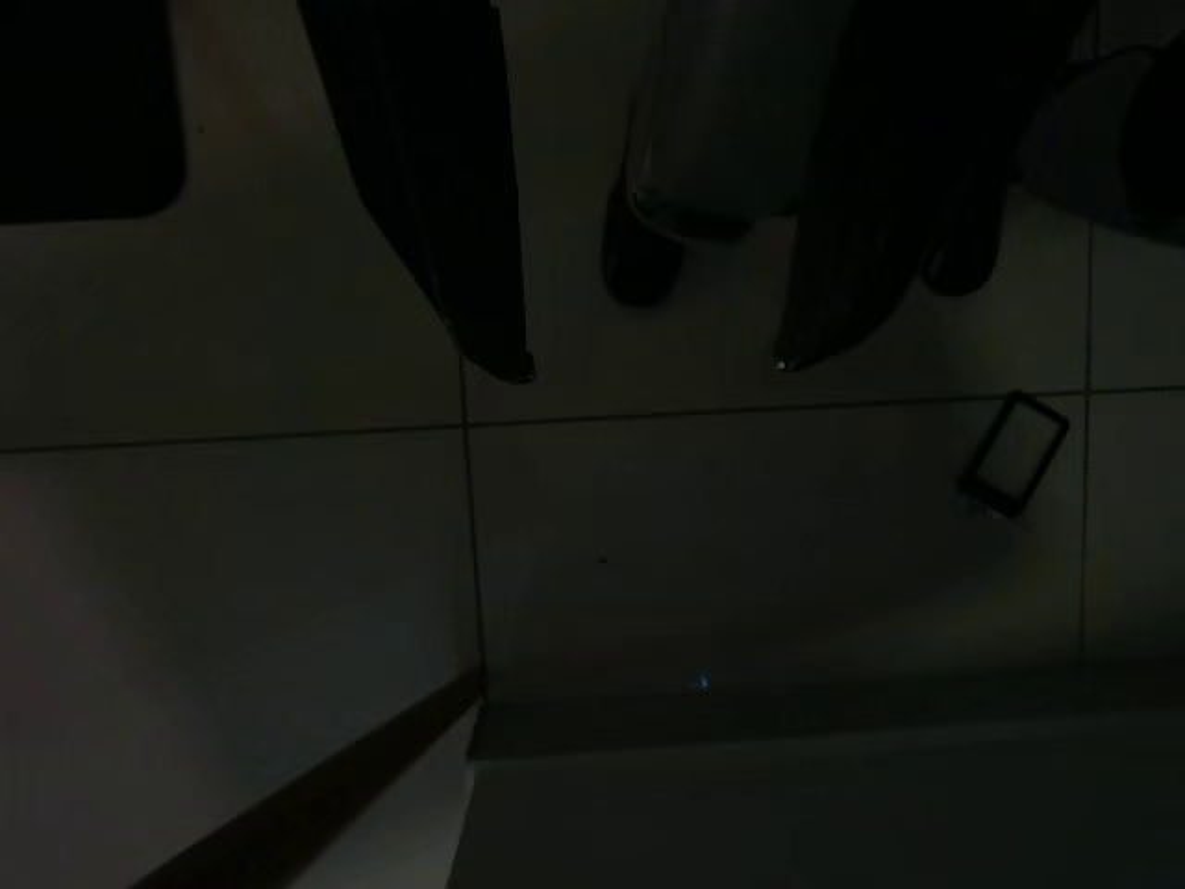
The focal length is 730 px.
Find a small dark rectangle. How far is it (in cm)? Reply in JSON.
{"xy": [1013, 454], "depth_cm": 69.4}
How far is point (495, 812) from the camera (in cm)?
56.6
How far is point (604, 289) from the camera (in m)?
0.669
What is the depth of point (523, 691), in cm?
71.8
